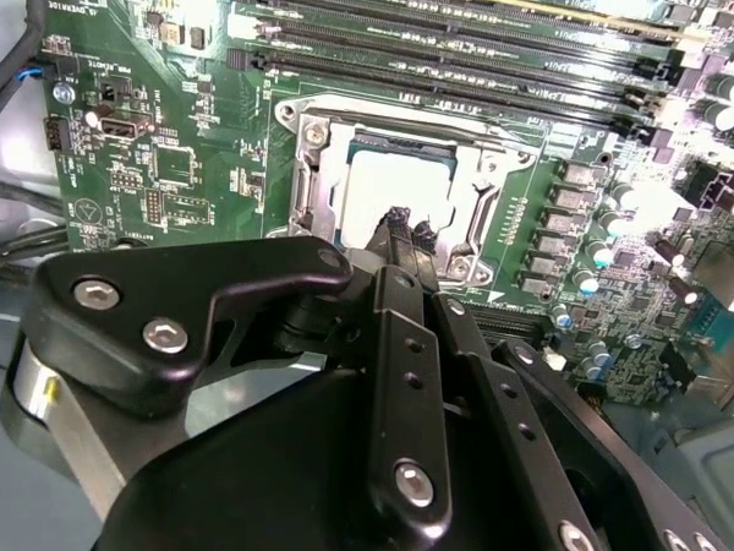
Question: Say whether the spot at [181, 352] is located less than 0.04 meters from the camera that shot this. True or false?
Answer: False.

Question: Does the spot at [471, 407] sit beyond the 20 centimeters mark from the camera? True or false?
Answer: False.

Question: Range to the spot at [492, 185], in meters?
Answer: 0.196 meters.

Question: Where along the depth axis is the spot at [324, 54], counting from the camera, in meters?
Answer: 0.174 meters.

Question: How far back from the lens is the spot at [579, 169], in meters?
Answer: 0.188 meters.

